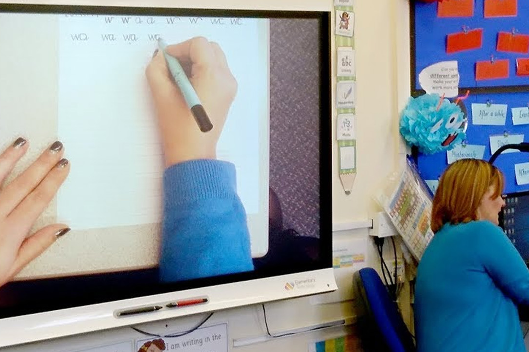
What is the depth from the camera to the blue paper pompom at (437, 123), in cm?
340.2
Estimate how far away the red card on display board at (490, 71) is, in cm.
373.2
